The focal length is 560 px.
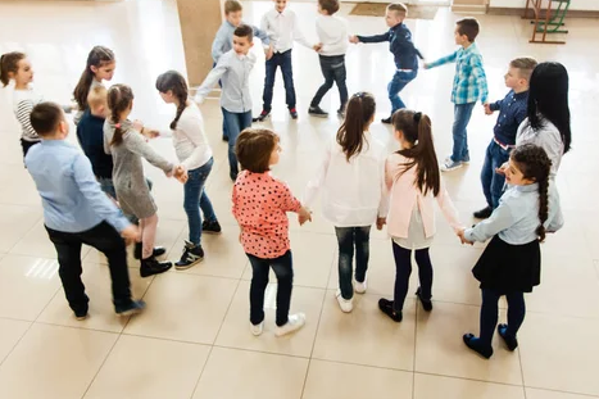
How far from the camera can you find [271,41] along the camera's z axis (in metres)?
5.26

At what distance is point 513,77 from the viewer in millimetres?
3370

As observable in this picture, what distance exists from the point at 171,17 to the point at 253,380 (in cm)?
722

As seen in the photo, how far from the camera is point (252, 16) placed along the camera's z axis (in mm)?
8745

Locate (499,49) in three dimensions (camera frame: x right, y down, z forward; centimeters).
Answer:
(260, -195, 718)

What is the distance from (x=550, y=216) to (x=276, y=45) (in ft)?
11.0

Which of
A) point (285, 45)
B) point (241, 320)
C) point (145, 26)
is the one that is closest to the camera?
point (241, 320)

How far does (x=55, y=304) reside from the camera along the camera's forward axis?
3.51m

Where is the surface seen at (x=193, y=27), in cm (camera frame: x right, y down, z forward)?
(-112, -180, 581)

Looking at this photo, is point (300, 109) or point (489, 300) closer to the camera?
point (489, 300)

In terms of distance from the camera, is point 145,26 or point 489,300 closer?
point 489,300

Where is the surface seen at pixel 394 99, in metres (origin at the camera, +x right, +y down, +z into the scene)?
(0.88, -0.93, 5.14)

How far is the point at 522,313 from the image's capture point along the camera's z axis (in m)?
2.94

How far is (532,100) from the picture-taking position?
9.81ft

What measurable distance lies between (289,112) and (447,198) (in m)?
3.16

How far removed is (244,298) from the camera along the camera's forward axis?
3500 millimetres

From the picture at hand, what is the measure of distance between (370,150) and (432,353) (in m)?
1.20

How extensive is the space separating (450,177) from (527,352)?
1.82 meters

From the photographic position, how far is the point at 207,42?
5.86 metres

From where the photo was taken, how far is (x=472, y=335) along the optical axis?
3.14 m

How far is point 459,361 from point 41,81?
19.2 ft

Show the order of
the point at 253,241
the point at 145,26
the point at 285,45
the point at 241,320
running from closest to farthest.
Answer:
the point at 253,241 → the point at 241,320 → the point at 285,45 → the point at 145,26

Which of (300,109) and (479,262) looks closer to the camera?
(479,262)
